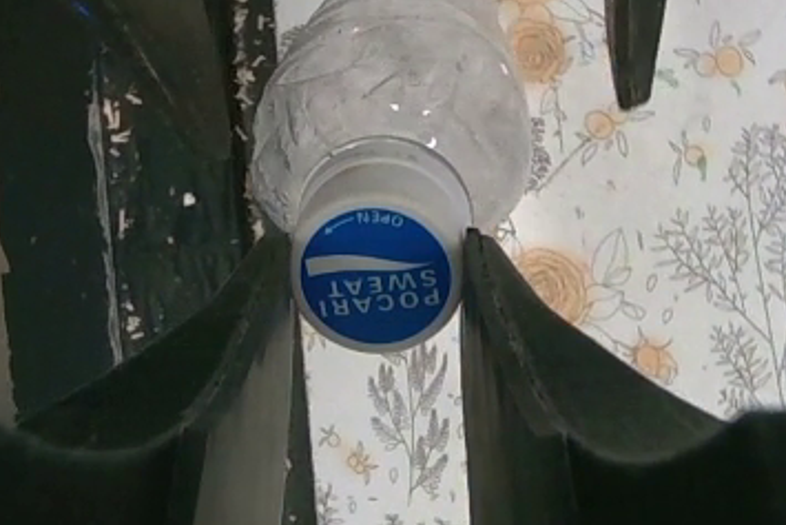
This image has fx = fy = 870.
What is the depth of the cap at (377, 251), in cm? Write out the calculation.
Physical size ≈ 3.6 cm
Edge pixels: (363, 348), (395, 140)
Size in the image = √((395 - 363)² + (348 - 140)²) = 210 px
Distance from the camera = focal length · physical size / size in the image = 870 · 3.6 / 210 = 14.9 cm
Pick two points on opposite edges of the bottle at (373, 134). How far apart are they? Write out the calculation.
Physical size ≈ 5.7 cm
Edge pixels: (274, 78), (508, 212)
Size in the image = √((508 - 274)² + (212 - 78)²) = 270 px
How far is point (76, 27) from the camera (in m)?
0.410
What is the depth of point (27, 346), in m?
0.409
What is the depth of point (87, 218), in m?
0.407
